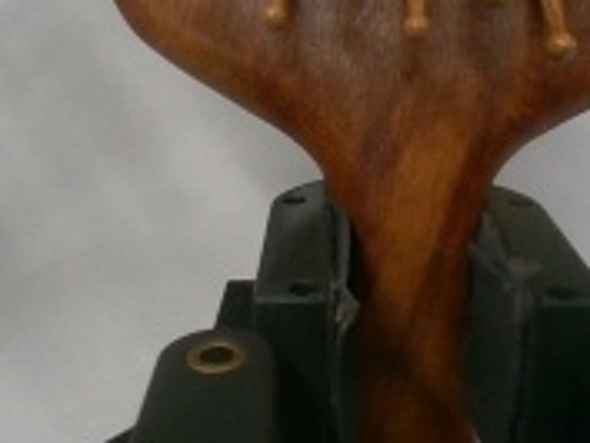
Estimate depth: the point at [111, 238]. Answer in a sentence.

The z-distance from the camera to the point at [111, 238] is 0.215 m.

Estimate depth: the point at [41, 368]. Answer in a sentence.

The z-distance from the camera to the point at [41, 368] is 0.193 m.

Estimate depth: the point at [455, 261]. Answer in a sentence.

The z-distance from the camera to the point at [455, 261] is 0.082 m.

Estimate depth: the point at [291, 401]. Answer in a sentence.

The z-distance from the camera to the point at [291, 401] is 0.070 m.

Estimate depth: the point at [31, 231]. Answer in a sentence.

The z-distance from the camera to the point at [31, 231] is 0.216 m.

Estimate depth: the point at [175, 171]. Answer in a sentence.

The z-distance from the camera to the point at [175, 171] is 0.228 m.

